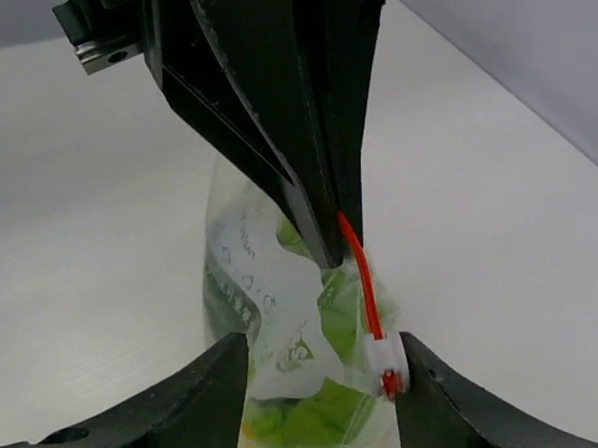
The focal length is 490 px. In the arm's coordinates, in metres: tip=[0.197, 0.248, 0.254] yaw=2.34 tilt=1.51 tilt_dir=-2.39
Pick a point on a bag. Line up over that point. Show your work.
Bag: pixel (315, 422)
Going straight down, the gripper lands at: (303, 388)
Offset right in the image ≈ 0.007 m
Offset up in the image ≈ -0.006 m
Image right, in the arm's axes = (cos(yaw), sin(yaw)) = (cos(2.34), sin(2.34)) = (-0.696, 0.718)
Image up, in the arm's axes = (-sin(yaw), cos(yaw)) = (-0.718, -0.696)
Move = offset right · image right + offset up · image up = 0.007 · (-0.696, 0.718) + (-0.006) · (-0.718, -0.696) = (-0.001, 0.009) m
Target = tip + move = (0.197, 0.248) + (-0.001, 0.009) = (0.196, 0.257) m
Length of the move = √((-0.001)² + 0.009²) = 0.009 m
Lined up before the move (within 0.02 m)? 0.009 < 0.02, so yes
